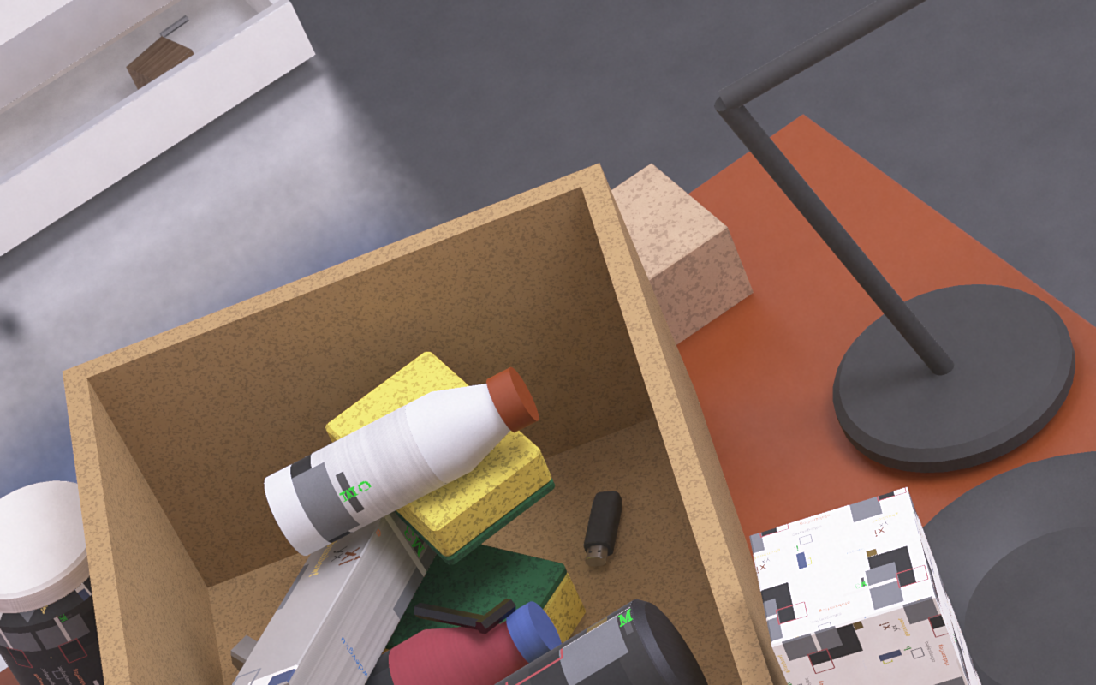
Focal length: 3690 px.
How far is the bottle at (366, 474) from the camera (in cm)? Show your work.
Real size ≈ 14.1 cm
Endpoints: (276, 521), (528, 391)
Apparent size = sqrt((528 - 276)^2 + (521 - 391)^2) = 284 px
Depth = focal length * real size / apparent size = 3690 * 14.1 / 284 = 183.2 cm
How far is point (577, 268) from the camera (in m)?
1.927
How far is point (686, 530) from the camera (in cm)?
193.3
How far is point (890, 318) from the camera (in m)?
1.903
